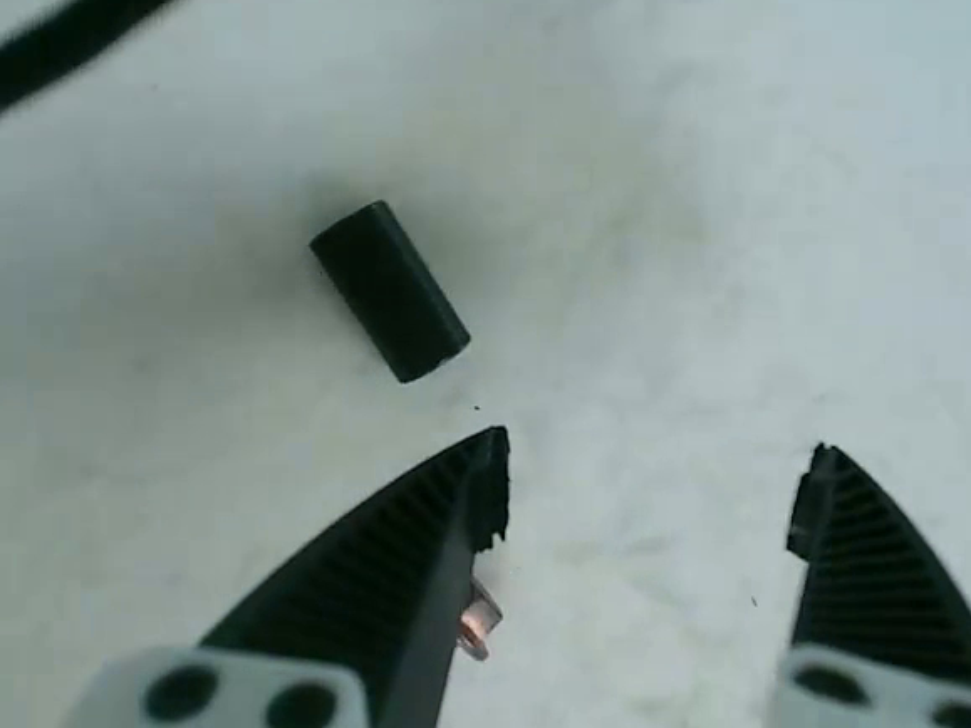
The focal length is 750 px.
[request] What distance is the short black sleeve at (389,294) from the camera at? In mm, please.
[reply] Around 153 mm
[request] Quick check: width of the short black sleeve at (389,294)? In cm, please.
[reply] Around 1.7 cm
